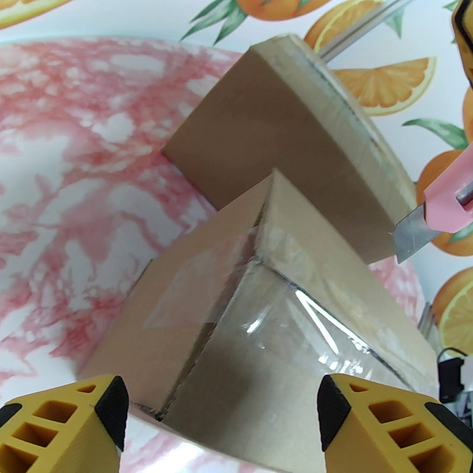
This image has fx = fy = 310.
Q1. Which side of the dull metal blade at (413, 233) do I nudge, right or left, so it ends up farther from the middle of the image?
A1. left

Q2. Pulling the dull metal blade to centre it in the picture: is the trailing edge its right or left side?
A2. right

